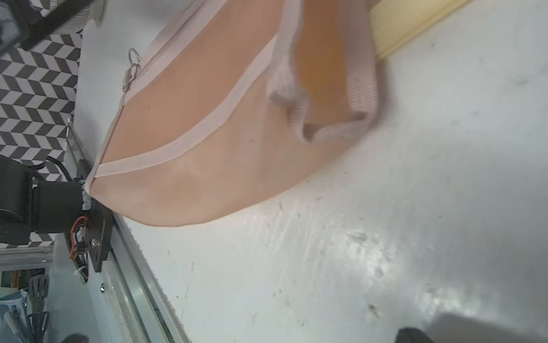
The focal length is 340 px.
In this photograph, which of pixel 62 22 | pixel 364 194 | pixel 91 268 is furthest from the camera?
pixel 91 268

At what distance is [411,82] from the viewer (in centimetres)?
10.8

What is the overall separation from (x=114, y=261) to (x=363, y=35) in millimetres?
303

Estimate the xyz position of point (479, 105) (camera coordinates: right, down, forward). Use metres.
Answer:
(0.052, -0.016, 0.095)

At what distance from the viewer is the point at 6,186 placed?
32.8 centimetres

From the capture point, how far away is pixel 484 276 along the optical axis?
94mm

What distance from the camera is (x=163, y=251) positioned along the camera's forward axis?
0.24 metres

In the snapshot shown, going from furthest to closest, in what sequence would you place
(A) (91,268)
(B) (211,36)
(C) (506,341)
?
1. (A) (91,268)
2. (B) (211,36)
3. (C) (506,341)

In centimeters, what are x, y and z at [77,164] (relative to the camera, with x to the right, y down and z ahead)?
(-28.4, -0.9, 44.5)

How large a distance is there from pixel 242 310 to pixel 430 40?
13.4cm

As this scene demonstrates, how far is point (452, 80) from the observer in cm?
10.0

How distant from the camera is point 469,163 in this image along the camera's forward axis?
0.10 metres

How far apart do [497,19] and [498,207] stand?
0.144 feet

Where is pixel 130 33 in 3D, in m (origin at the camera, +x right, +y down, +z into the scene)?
(-0.145, -0.131, 0.316)

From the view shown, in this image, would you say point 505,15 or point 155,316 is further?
point 155,316

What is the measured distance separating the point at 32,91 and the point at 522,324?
68.9 cm

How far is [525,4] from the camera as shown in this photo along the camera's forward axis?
3.48 inches

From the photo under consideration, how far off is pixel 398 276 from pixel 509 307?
0.088 ft

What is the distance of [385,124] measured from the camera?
114 millimetres

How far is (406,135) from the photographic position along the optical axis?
109 millimetres

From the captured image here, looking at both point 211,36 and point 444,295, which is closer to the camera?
point 444,295
